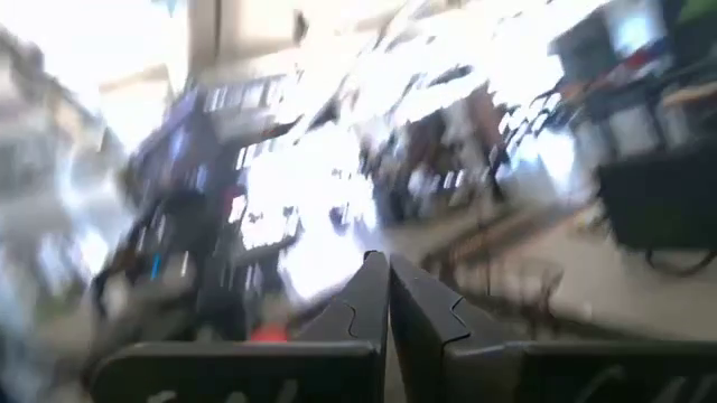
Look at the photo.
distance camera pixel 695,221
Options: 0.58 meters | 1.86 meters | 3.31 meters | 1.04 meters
1.86 meters

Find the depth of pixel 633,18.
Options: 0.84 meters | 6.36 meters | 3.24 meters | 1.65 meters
3.24 meters

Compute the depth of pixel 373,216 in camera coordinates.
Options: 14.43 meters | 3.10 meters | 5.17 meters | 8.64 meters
5.17 meters

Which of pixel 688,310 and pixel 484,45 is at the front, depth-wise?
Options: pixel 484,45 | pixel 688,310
pixel 688,310

